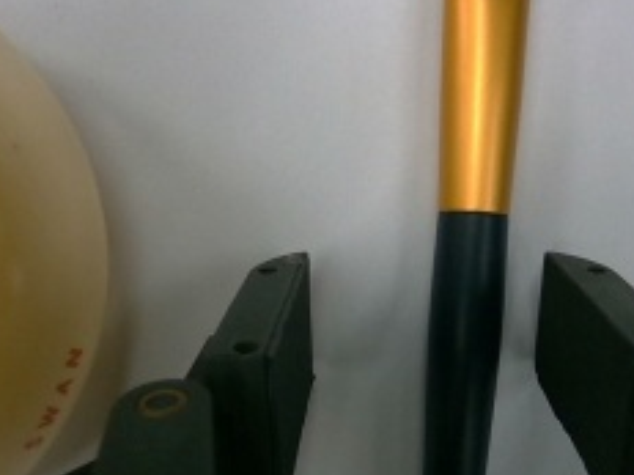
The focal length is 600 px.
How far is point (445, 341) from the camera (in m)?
0.11
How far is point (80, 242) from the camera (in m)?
0.10
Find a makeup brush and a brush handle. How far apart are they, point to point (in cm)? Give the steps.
Makeup brush: at (470, 48), depth ≈ 10.2 cm
Brush handle: at (473, 232), depth ≈ 10.4 cm
Gap in the image plane ≈ 3.2 cm
Depth gap = 10.4 − 10.2 = 0.2 cm
Distance = √(gap in the image plane² + depth gap²) = √(3.2² + 0.2²) = 3.2 cm
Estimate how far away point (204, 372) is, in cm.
6.8
